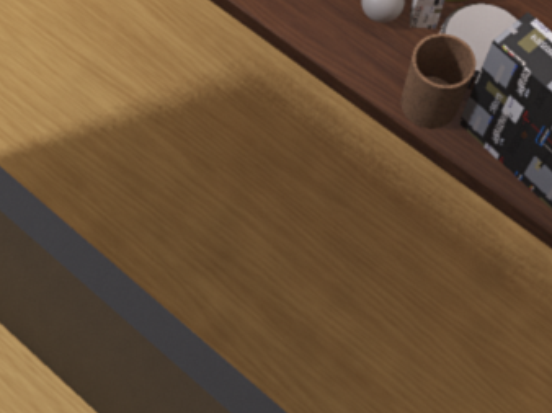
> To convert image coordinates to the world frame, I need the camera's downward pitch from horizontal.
68°
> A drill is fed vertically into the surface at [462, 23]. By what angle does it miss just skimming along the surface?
90°
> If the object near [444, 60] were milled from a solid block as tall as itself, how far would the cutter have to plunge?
7.3 centimeters
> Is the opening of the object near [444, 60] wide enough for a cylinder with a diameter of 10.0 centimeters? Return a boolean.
false
